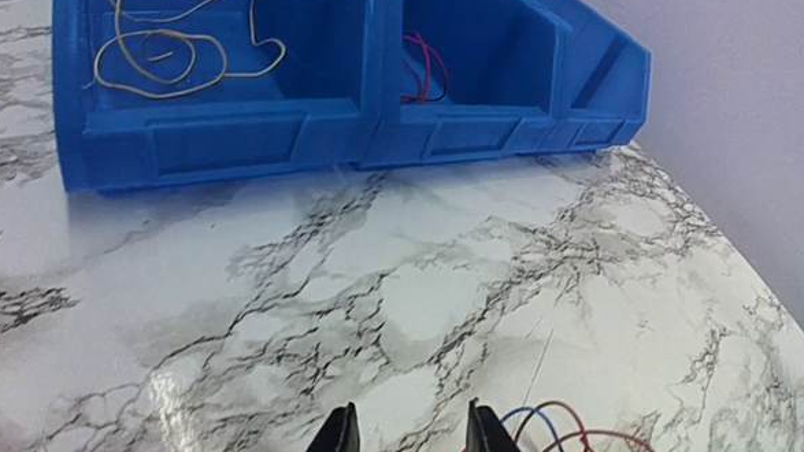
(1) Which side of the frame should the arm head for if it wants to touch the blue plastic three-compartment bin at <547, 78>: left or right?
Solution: Right.
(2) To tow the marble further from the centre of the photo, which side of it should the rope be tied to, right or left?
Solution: Left.
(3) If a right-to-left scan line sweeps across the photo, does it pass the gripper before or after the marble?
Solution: Before.
